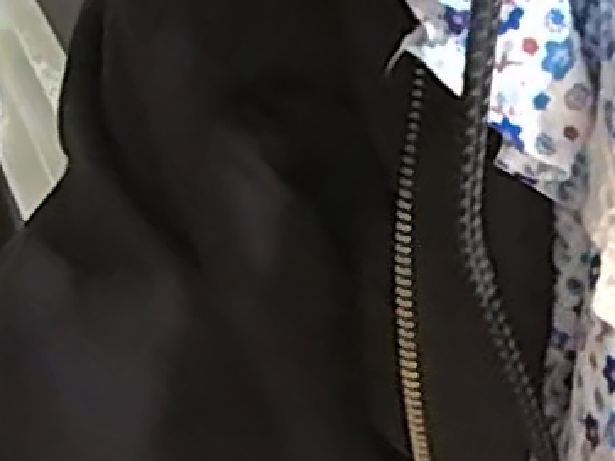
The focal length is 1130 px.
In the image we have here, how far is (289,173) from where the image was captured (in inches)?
10.61

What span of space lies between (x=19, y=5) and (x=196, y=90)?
26.57 inches

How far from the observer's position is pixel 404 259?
0.807 ft

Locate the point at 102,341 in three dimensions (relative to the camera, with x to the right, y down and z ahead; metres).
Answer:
(-0.058, 0.032, 0.319)

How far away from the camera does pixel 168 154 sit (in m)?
0.279

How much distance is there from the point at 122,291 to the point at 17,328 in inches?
1.54

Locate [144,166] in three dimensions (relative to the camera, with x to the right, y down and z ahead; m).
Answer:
(-0.042, -0.017, 0.289)

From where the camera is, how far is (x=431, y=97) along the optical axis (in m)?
0.241

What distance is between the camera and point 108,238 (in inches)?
12.42

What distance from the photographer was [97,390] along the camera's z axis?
0.320 meters

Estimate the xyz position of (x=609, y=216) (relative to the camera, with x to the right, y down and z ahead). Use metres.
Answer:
(0.052, -0.003, 0.203)

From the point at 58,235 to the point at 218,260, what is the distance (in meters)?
0.071

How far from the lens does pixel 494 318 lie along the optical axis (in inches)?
8.87

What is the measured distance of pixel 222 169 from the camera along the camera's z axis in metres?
0.275

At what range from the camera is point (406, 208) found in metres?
0.244
